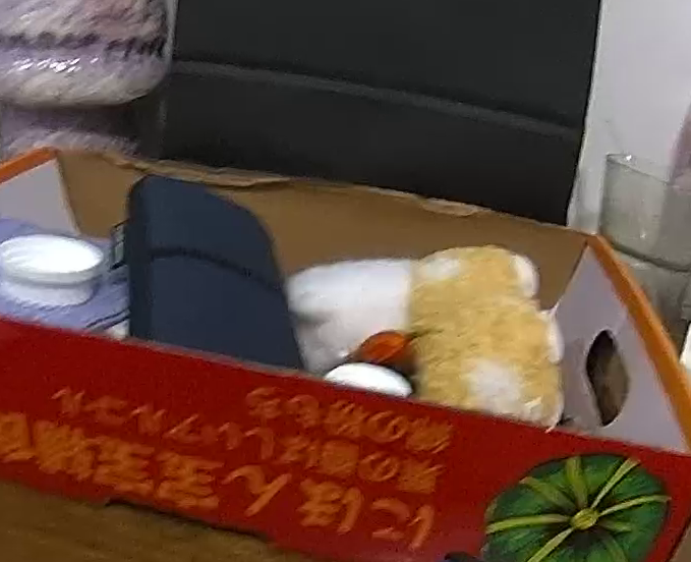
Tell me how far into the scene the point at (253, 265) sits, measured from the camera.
The point at (253, 265) sits about 301 mm away.
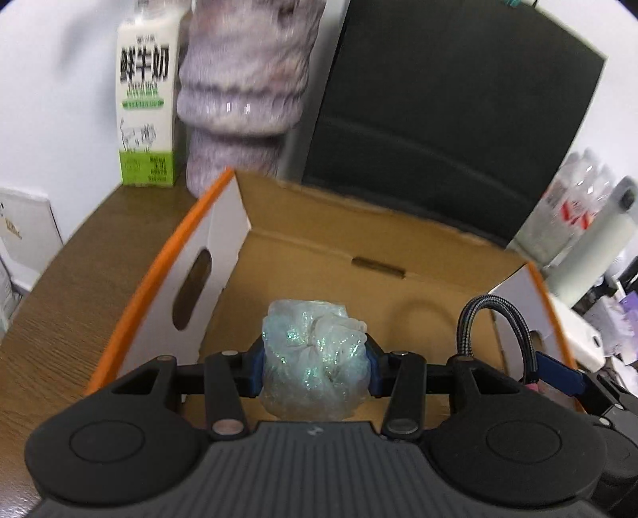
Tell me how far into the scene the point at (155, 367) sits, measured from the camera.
The point at (155, 367) sits about 85 mm away.
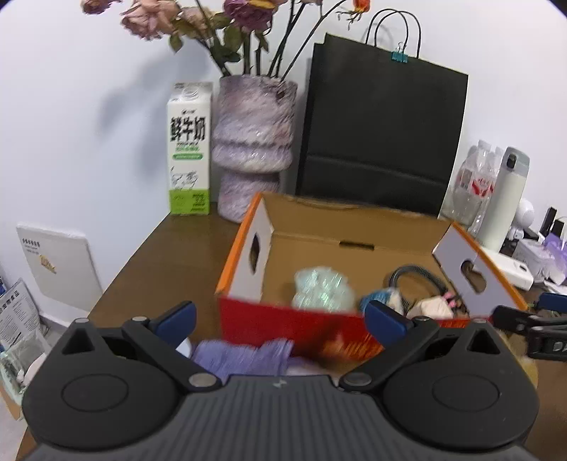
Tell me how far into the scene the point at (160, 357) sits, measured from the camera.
The point at (160, 357) sits about 67 mm away.
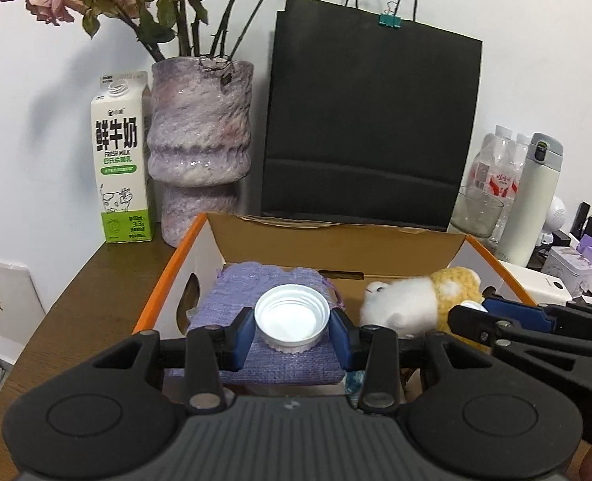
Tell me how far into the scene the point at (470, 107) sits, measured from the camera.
The point at (470, 107) sits about 295 mm away.
